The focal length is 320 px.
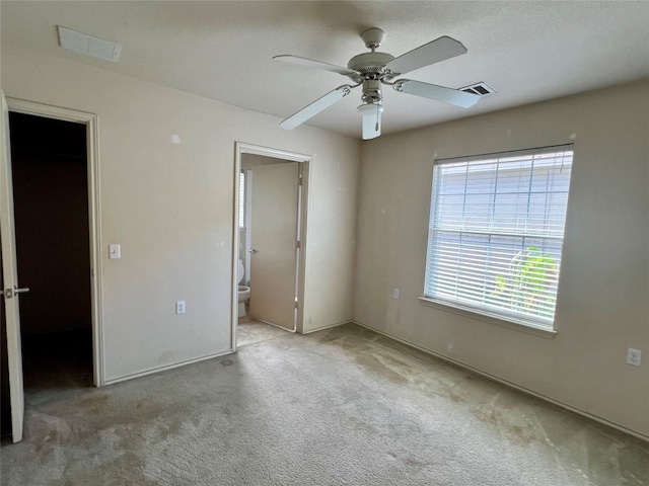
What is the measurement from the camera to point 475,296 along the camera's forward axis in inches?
119

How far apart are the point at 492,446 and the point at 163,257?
109 inches

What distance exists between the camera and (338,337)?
372cm

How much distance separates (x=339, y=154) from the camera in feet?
12.6

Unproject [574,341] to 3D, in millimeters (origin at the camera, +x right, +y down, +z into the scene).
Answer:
(1899, 751, 2424)

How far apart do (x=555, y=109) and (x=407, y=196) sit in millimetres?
1476

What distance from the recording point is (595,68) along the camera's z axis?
1.98 m

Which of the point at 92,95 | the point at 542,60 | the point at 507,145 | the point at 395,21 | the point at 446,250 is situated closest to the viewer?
the point at 395,21

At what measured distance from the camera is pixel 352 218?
4.11 metres

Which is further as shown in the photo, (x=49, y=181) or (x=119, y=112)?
(x=49, y=181)

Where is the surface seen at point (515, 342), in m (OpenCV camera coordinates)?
(1.64, 0.86, 2.73)

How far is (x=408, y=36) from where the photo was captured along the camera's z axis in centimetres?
174

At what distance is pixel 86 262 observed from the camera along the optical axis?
370 centimetres

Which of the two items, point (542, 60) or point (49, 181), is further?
point (49, 181)

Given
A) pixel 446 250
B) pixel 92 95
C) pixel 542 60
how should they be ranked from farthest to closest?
pixel 446 250 → pixel 92 95 → pixel 542 60

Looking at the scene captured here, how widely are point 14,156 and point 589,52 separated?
4854 mm

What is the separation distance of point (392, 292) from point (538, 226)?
164 cm

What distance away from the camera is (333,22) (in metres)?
1.63

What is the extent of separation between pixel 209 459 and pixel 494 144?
126 inches

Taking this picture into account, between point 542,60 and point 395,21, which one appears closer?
point 395,21

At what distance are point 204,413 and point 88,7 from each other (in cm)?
246

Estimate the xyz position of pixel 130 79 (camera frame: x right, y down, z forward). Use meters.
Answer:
(-1.47, -1.24, 2.42)

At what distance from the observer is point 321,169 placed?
3713 millimetres
